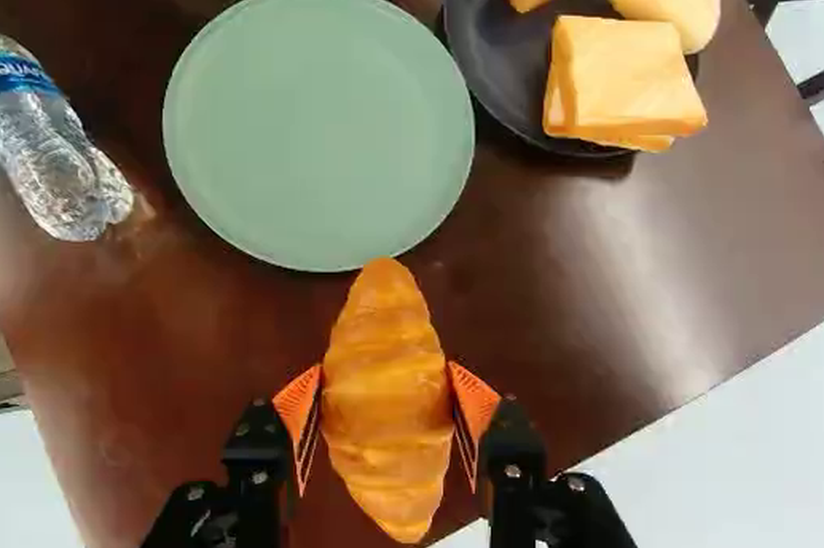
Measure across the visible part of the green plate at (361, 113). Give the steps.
Actual size ≈ 25.4 cm
Opposite edges: (174, 176), (462, 79)
Size in the image = √((462 - 174)² + (176 - 79)²) = 304 px
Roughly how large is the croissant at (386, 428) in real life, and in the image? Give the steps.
Actual size ≈ 13.2 cm
Opposite edges: (386, 258), (386, 532)
Size in the image = 532 - 258 = 274 px
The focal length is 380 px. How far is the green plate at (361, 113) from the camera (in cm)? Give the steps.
Distance = focal length × actual size / size in the image = 380 × 25.4 / 304 = 31.8 cm
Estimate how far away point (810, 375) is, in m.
1.126
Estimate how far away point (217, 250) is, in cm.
31.3
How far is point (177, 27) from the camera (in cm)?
33.2
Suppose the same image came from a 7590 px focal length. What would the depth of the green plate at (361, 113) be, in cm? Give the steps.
Distance = focal length × actual size / size in the image = 7590 × 25.4 / 304 = 634.2 cm
